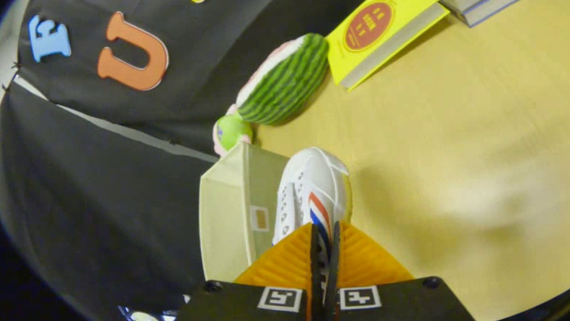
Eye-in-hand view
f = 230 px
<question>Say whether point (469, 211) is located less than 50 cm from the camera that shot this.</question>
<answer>Yes</answer>
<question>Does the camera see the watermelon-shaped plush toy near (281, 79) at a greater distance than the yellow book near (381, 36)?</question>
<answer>Yes</answer>
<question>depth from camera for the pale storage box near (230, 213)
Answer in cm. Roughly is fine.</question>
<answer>Around 49 cm.</answer>
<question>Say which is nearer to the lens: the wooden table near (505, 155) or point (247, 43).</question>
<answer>The nearer one is the wooden table near (505, 155).</answer>
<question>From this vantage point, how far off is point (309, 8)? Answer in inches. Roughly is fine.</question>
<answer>About 21 in from the camera.</answer>
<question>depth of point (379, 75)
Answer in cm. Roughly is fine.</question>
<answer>Maybe 40 cm.</answer>
